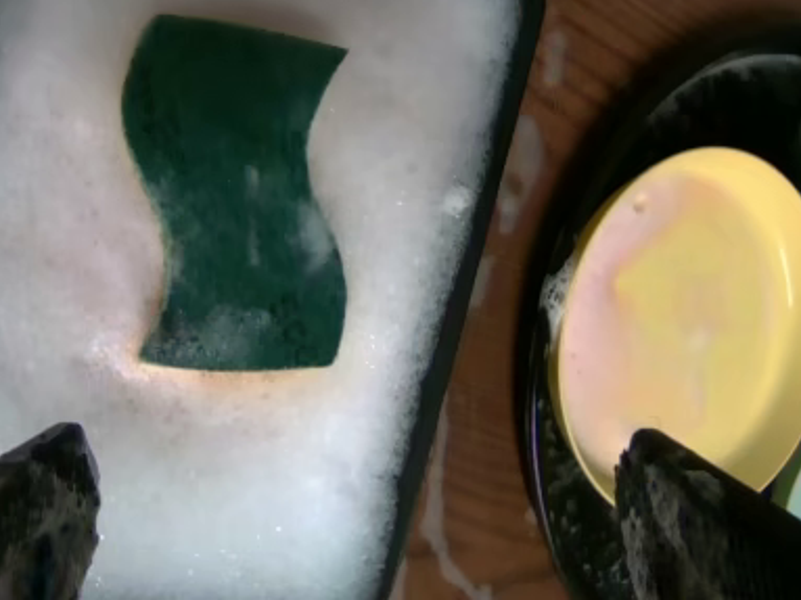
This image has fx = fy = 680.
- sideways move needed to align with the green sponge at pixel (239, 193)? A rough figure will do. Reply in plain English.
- About 38mm to the left.
